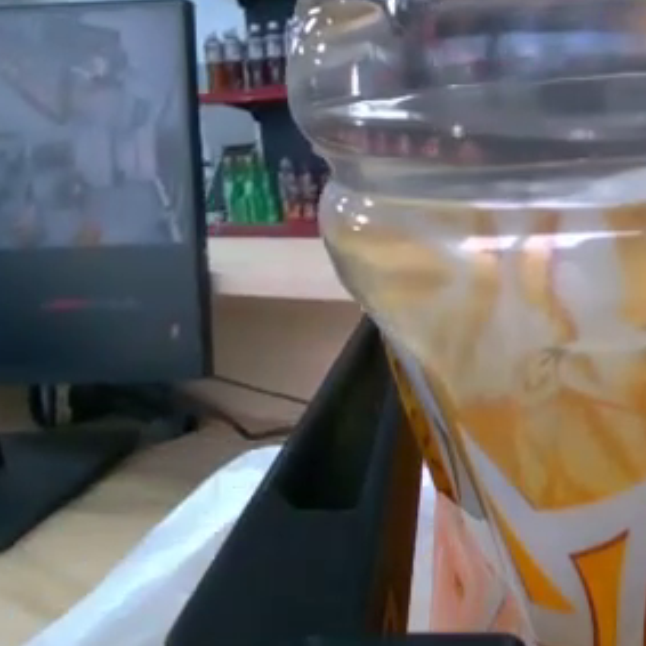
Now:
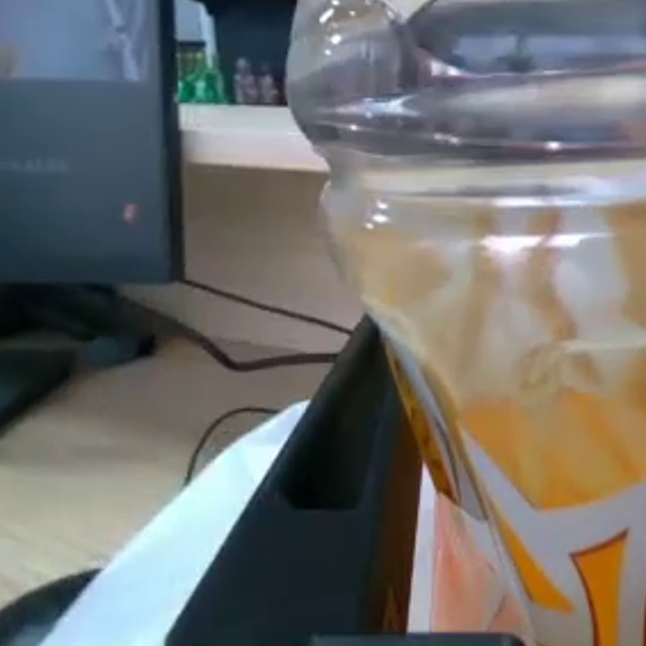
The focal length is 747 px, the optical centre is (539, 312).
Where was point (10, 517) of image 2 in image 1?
[94, 548]
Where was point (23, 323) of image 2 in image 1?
[101, 411]
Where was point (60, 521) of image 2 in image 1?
[127, 551]
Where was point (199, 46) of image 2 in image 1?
[249, 148]
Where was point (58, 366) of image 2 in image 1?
[126, 441]
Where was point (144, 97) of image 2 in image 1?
[184, 251]
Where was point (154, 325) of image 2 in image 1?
[194, 409]
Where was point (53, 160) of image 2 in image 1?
[124, 299]
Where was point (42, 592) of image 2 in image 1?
hidden
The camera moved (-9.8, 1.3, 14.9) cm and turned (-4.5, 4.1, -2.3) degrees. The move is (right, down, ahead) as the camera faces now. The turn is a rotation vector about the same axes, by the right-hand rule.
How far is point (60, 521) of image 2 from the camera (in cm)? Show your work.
In image 1: (127, 551)
Lens distortion: small
Corrected for the turn = (127, 551) rotated by (4.5, -4.1, 2.3) degrees = (56, 479)
Parallax in y = 479 - 521 = -42 px
Pixels from centre = 479 - 312 = 167 px
Depth = (focal length × move down - pixels from centre × move ahead) / parallax = (747 × 1.3 - 167 × 14.9) / (-42) = (971.1 - 2488.3) / (-42) = -1517.2 / (-42) = 36.1 cm
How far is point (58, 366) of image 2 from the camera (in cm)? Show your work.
In image 1: (126, 441)
Lens distortion: small
Corrected for the turn = (126, 441) rotated by (4.5, -4.1, 2.3) degrees = (54, 367)
Parallax in x = 54 - 58 = -4 px, too small to triangulate
Estimated depth ≈ 50.2 cm
